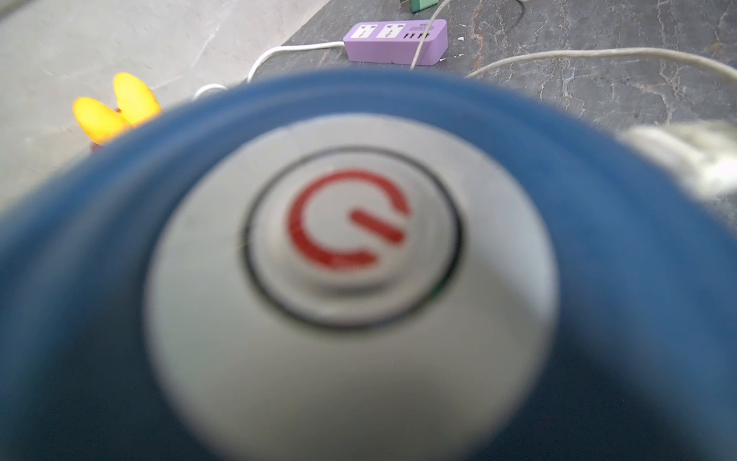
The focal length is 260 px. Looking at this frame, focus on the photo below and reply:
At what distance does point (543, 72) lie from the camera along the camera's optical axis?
0.936ft

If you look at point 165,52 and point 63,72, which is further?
point 165,52

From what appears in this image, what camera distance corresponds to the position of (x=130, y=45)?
0.418 meters

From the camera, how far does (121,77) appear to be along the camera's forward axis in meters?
0.305

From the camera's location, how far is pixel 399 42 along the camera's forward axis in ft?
1.147

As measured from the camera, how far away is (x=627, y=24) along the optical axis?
28.6cm

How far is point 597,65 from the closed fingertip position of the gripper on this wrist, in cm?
35.8

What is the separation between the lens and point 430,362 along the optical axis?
0.351ft

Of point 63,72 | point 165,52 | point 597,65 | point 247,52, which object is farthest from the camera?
point 247,52

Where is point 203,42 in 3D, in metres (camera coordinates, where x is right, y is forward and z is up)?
(-0.310, 0.485, 0.314)

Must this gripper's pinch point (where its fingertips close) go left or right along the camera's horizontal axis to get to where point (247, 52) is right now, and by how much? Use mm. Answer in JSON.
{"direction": "left", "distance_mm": 256}

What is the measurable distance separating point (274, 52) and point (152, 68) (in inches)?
8.41

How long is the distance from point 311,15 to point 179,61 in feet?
1.023

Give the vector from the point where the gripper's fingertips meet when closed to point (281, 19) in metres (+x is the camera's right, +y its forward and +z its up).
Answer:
(-0.190, 0.478, 0.470)

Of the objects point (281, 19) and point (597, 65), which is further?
point (281, 19)

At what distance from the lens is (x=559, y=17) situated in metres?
0.324

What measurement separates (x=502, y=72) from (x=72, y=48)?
60.0cm

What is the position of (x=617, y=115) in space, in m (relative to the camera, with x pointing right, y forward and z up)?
(0.226, 0.232, 0.089)

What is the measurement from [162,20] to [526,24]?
57.0cm

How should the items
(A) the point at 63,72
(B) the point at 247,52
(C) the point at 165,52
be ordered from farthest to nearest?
(B) the point at 247,52 > (C) the point at 165,52 > (A) the point at 63,72

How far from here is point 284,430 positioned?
0.060 meters

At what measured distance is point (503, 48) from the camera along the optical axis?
1.065 feet

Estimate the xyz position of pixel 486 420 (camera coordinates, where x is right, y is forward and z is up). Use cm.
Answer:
(4.0, 8.5, -6.2)

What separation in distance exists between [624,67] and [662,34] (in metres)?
0.058

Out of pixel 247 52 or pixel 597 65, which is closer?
pixel 597 65
